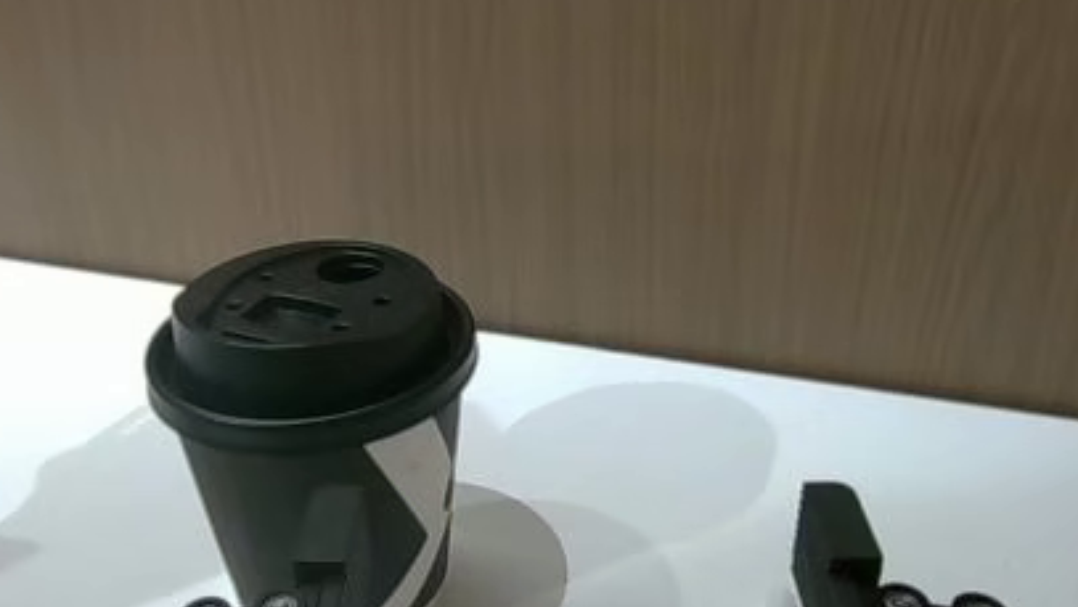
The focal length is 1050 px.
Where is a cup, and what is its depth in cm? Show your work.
Position in the image: (313, 364)
Edges: (159, 417), (453, 459)
Apparent size = √((453 − 159)² + (459 − 417)²) = 297 px
Real size ≈ 7.8 cm
Distance = focal length × real size / apparent size = 1050 × 7.8 / 297 = 27.6 cm
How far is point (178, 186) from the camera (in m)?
0.503
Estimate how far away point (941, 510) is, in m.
0.365
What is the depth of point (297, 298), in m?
0.284
